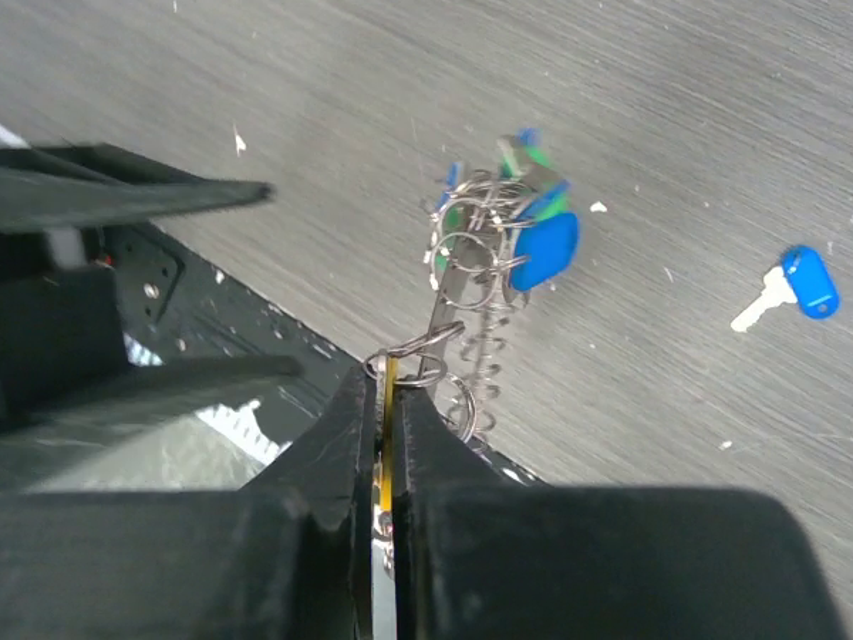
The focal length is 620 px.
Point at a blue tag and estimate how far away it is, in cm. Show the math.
Location: (806, 270)
Endpoints: (794, 247), (826, 315)
Apparent size = √((826 - 794)² + (315 - 247)²) = 75 px
Physical size ≈ 4.9 cm
Distance = focal length · physical size / apparent size = 620 · 4.9 / 75 = 40.5 cm
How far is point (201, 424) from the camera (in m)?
0.542
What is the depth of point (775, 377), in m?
0.403
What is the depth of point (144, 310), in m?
0.538
